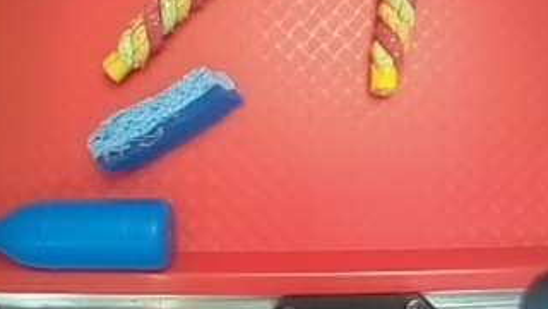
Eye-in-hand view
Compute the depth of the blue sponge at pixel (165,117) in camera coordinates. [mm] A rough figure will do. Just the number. 257
